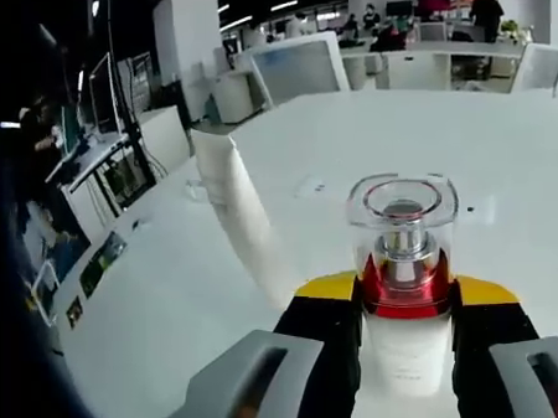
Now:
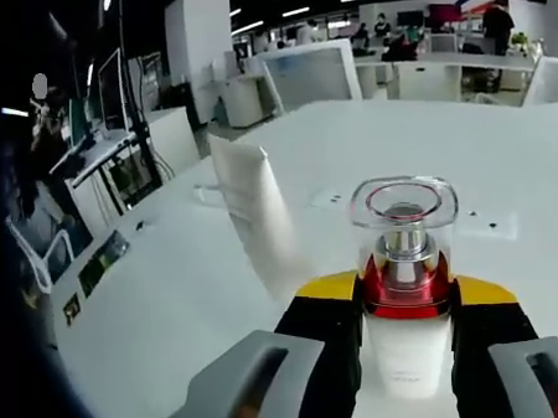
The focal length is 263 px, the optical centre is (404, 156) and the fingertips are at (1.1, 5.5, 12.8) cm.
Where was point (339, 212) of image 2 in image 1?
[324, 202]
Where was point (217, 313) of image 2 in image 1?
[213, 309]
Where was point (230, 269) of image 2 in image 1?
[221, 263]
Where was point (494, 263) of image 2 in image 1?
[479, 251]
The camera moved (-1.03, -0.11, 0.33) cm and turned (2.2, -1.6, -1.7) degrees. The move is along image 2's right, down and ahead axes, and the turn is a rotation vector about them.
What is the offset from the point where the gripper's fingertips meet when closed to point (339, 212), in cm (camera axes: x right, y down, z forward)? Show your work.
Match in image 1: (324, 202)
Lens distortion: small
Corrected for the turn = (324, 202) rotated by (-2.2, 1.6, 1.7) degrees = (330, 210)
Shift in x = 330 - 339 = -9 px, too small to triangulate
Depth by eye ≈ 35.2 cm
Right of the camera ≈ -9.1 cm
Down from the camera ≈ 7.9 cm
From the fingertips = (right, down, depth) - fingertips = (-9.1, 7.9, 35.2) - (1.1, 5.5, 12.8) = (-10.2, 2.4, 22.4) cm
Is that point where the fingertips would close? no
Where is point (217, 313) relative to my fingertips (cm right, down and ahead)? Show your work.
Match in image 1: (213, 309)
Lens distortion: too large to triangulate
Depth by eye ≈ 18.6 cm
Right of the camera ≈ -19.6 cm
Down from the camera ≈ 16.5 cm
From the fingertips = (right, down, depth) - fingertips = (-19.6, 16.5, 18.6) - (1.1, 5.5, 12.8) = (-20.7, 11.0, 5.8) cm
Is that point where the fingertips would close? no
